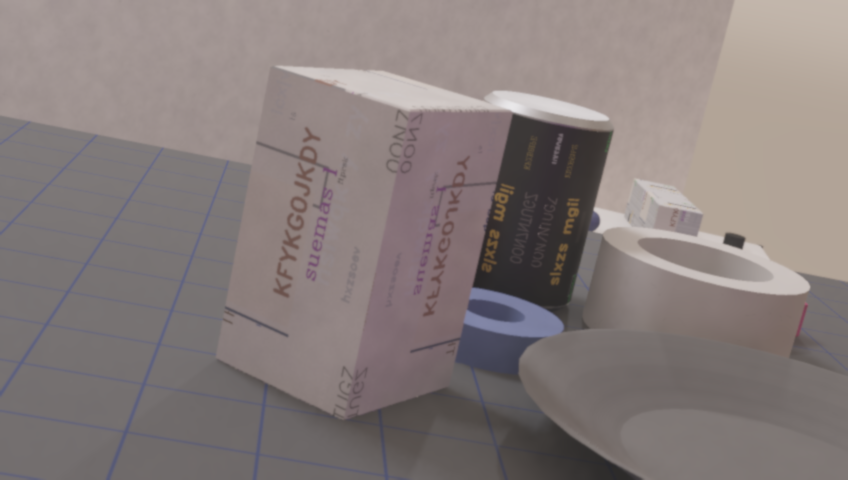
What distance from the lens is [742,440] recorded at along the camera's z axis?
1.891 feet

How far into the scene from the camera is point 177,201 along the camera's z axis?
0.788 meters

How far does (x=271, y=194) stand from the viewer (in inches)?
20.51

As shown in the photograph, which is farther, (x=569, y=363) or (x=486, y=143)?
(x=569, y=363)

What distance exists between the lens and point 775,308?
67.5 centimetres

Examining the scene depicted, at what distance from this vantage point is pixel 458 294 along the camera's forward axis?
1.817 ft

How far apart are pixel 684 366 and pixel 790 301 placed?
3.50 inches

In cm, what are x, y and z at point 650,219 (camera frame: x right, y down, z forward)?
(36.0, -3.3, 207.6)

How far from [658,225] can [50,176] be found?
55.05 inches

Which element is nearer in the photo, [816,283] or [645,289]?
[645,289]

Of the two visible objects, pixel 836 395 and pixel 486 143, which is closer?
pixel 486 143

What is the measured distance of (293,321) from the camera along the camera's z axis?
0.520 m

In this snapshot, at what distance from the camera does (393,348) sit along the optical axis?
0.524 metres

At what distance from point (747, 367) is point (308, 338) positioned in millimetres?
238

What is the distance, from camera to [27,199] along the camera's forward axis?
721mm

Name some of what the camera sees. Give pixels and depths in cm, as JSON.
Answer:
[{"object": "can", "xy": [542, 199], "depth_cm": 69.8}]

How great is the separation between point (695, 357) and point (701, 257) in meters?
0.134

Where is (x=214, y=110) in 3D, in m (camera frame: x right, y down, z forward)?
(-0.722, -0.446, 4.502)
